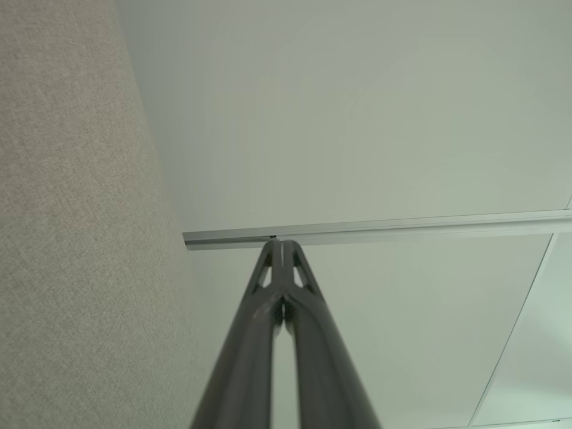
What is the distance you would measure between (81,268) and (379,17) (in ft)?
1.656

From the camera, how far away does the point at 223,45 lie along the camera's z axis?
0.461 metres

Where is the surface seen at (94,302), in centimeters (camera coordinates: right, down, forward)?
(-14.3, 6.6, 21.7)

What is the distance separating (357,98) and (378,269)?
0.360 m

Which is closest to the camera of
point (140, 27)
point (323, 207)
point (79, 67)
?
point (79, 67)

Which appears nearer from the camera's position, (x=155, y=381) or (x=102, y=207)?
(x=102, y=207)

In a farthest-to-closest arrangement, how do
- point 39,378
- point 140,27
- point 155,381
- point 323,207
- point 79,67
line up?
point 323,207 > point 140,27 > point 155,381 > point 79,67 > point 39,378

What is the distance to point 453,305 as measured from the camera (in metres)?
0.688

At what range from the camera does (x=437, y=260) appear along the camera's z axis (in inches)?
24.63

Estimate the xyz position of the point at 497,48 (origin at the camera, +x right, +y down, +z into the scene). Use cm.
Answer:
(35.0, -27.5, 46.1)

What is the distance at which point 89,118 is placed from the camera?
224 millimetres

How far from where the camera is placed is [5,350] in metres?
0.147

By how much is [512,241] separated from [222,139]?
2.093 feet

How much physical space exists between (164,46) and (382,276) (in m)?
0.607

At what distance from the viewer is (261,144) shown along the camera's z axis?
1.734ft

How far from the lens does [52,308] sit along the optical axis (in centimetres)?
17.9

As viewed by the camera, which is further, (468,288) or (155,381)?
(468,288)

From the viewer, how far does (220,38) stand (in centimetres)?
45.6

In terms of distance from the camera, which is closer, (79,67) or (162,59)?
(79,67)

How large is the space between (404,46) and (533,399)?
1111 millimetres

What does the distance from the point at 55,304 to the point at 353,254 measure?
532 mm

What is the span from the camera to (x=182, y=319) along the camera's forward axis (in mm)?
376

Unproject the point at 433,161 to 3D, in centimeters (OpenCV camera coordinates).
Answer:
(28.1, -10.0, 55.3)
